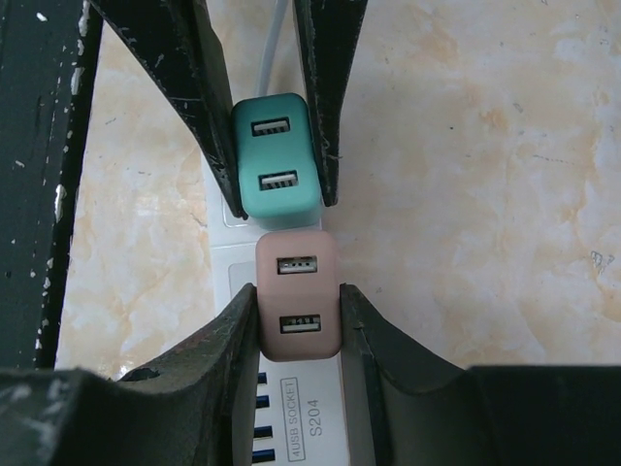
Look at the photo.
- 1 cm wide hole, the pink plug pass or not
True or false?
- False
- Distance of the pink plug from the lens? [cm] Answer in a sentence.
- The pink plug has a depth from the camera of 12.8 cm.
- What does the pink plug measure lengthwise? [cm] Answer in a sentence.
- Measured end to end, the pink plug is approximately 3.9 cm.
